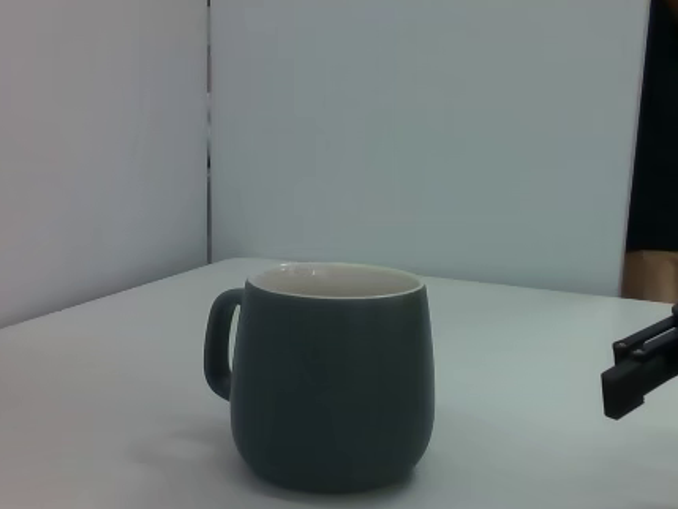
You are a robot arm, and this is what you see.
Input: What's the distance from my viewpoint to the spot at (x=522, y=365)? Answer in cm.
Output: 60.1
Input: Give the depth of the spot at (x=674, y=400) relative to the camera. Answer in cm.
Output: 54.1
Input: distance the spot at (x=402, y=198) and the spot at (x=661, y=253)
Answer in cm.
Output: 35.2
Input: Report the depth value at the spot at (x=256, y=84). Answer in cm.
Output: 85.5
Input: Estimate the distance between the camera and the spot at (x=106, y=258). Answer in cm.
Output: 75.9
